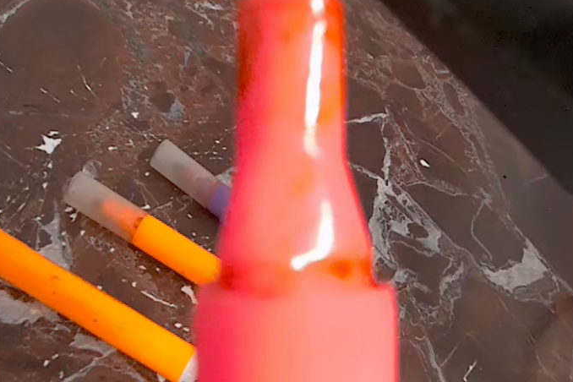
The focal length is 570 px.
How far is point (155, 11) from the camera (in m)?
0.38
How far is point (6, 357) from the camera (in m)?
0.21
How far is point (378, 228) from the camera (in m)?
0.34
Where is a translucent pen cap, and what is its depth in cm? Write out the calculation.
Location: (90, 195)
Edges: (68, 183), (138, 226)
Size in pixels = sqrt((138 - 68)^2 + (226 - 183)^2) = 82 px
Physical size ≈ 3.6 cm
Distance = focal length * physical size / size in pixels = 570 * 3.6 / 82 = 25.0 cm
